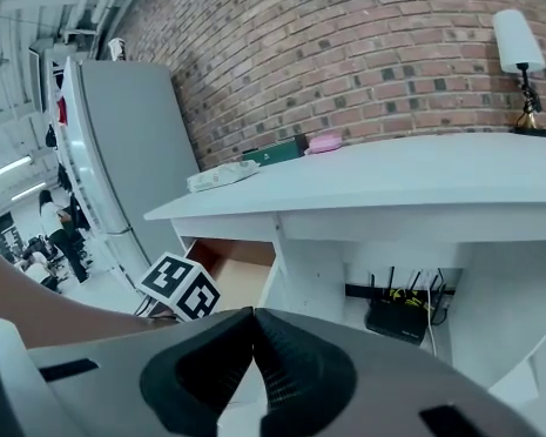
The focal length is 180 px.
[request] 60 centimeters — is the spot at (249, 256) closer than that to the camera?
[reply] yes
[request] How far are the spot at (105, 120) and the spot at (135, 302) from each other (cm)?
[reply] 149.0 centimeters
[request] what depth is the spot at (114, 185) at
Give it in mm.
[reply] 578 millimeters
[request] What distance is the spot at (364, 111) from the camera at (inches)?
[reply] 23.1 inches
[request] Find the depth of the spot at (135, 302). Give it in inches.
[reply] 48.3 inches
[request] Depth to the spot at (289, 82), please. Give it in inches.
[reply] 25.6 inches
